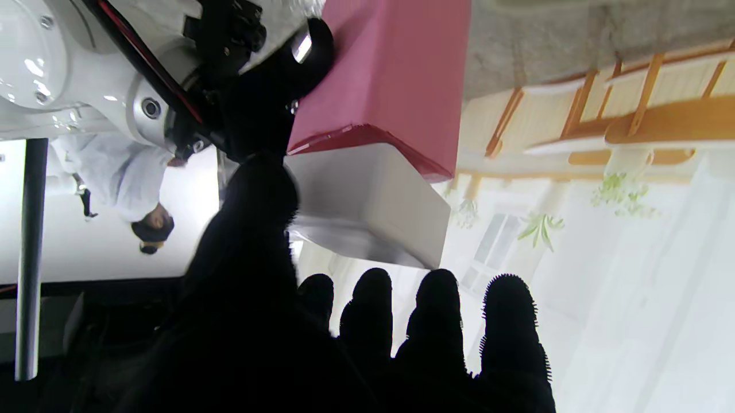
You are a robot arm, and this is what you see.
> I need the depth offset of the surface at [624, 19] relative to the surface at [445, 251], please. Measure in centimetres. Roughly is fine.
-33
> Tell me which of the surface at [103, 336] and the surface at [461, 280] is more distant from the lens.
surface at [103, 336]
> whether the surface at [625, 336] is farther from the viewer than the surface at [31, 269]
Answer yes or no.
no
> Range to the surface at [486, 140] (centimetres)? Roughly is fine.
66
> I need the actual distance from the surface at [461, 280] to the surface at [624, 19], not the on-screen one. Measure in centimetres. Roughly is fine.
43
